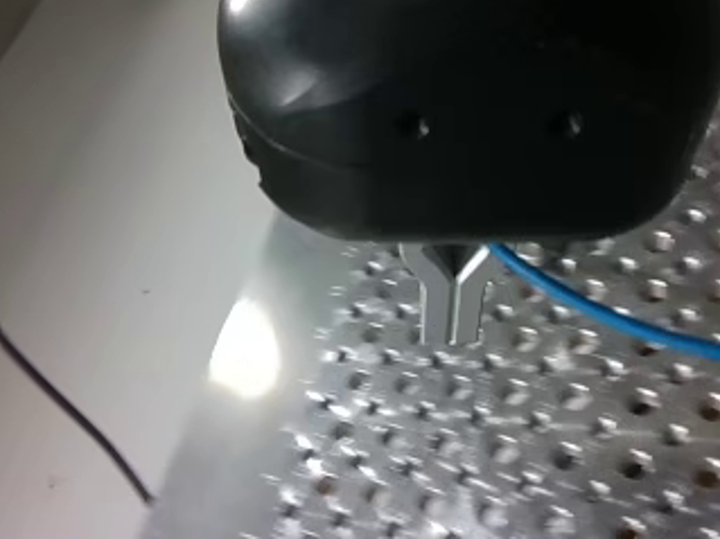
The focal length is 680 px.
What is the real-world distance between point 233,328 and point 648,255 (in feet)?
0.554

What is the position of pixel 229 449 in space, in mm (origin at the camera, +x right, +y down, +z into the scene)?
(-50, 69, 263)

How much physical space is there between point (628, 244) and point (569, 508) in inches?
3.70

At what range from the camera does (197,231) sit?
143.7 centimetres

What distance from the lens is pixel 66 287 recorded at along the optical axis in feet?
4.921

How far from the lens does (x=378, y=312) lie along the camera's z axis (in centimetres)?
26.7

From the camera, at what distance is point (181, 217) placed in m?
1.481

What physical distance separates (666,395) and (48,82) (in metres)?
2.218

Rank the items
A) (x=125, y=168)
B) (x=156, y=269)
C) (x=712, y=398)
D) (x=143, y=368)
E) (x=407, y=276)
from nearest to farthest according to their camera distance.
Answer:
(x=712, y=398) → (x=407, y=276) → (x=143, y=368) → (x=156, y=269) → (x=125, y=168)

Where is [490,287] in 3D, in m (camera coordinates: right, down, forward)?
(0.048, 0.007, 0.251)

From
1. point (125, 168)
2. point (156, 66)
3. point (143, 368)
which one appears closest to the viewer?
point (143, 368)

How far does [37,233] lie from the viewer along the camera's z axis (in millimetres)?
1663

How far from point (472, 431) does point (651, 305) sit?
0.072m

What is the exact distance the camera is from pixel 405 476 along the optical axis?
8.89 inches

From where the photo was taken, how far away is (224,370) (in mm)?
286

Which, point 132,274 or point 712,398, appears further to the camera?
point 132,274

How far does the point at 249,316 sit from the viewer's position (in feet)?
0.970

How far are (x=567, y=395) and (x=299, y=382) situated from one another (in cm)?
10.3

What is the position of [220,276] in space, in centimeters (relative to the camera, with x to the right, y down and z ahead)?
(-26.9, 1.3, 134.0)

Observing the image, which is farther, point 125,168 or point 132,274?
point 125,168

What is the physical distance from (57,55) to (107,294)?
1.093 m

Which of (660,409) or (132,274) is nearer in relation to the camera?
(660,409)

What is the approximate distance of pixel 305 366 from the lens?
26.8 cm
